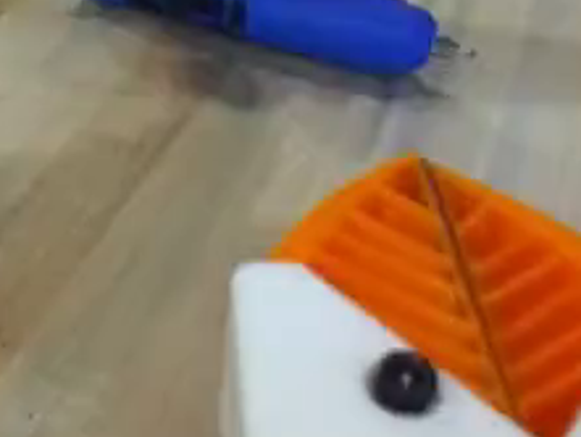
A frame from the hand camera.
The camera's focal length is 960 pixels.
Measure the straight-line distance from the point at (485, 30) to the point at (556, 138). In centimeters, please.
Close to 10.9 cm.
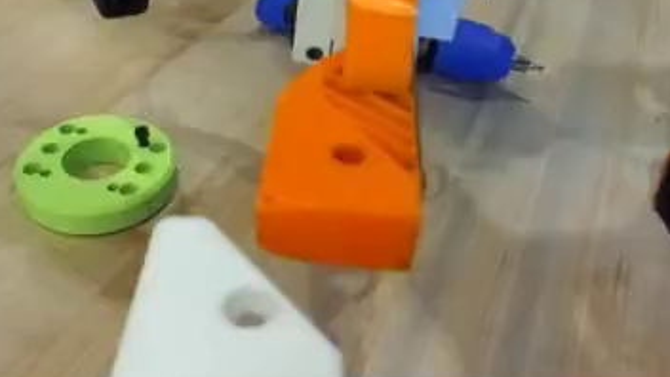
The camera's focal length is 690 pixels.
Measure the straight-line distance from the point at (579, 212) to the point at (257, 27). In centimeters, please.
Close to 29.6 cm.
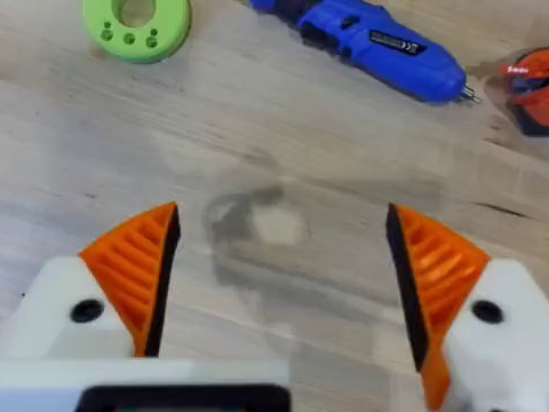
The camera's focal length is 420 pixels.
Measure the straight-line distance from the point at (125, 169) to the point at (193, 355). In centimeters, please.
Close to 18.4 cm.
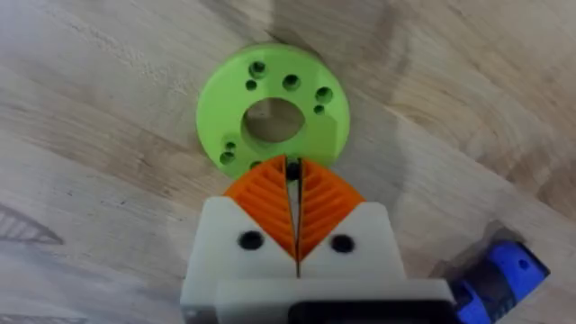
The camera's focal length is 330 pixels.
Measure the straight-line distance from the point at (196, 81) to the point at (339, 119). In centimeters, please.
Close to 8.7 cm.
